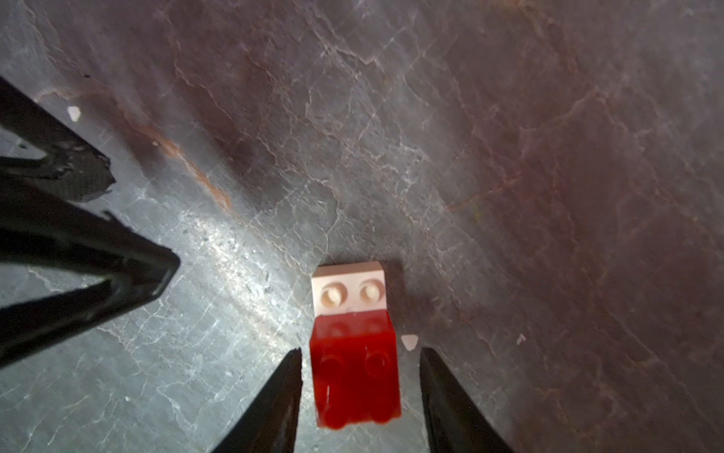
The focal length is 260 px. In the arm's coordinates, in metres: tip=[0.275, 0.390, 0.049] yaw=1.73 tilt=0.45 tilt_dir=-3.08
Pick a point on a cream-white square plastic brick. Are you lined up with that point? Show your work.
Cream-white square plastic brick: pixel (348, 287)
Going straight down, the gripper lands at: (359, 367)
Offset right in the image ≈ -0.004 m
Offset up in the image ≈ 0.024 m
Image right, in the arm's axes = (cos(yaw), sin(yaw)) = (cos(1.73), sin(1.73)) = (-0.159, 0.987)
Image up, in the arm's axes = (-sin(yaw), cos(yaw)) = (-0.987, -0.159)
Move = offset right × image right + offset up × image up = -0.004 × (-0.159, 0.987) + 0.024 × (-0.987, -0.159) = (-0.023, -0.008) m
Goal = tip + move = (0.275, 0.390) + (-0.023, -0.008) = (0.252, 0.382) m
Distance to move = √((-0.023)² + (-0.008)²) = 0.024 m
Lined up (within 0.02 m)? 0.024 ≥ 0.02, so no
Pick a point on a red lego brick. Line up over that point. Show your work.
Red lego brick: pixel (353, 343)
Going straight down, the gripper lands at: (359, 367)
Offset right in the image ≈ -0.003 m
Offset up in the image ≈ 0.010 m
Image right, in the arm's axes = (cos(yaw), sin(yaw)) = (cos(1.73), sin(1.73)) = (-0.159, 0.987)
Image up, in the arm's axes = (-sin(yaw), cos(yaw)) = (-0.987, -0.159)
Move = offset right × image right + offset up × image up = -0.003 × (-0.159, 0.987) + 0.010 × (-0.987, -0.159) = (-0.009, -0.005) m
Goal = tip + move = (0.275, 0.390) + (-0.009, -0.005) = (0.266, 0.385) m
Distance to move = √((-0.009)² + (-0.005)²) = 0.010 m
Lined up already (within 0.02 m)? 0.010 < 0.02, so yes
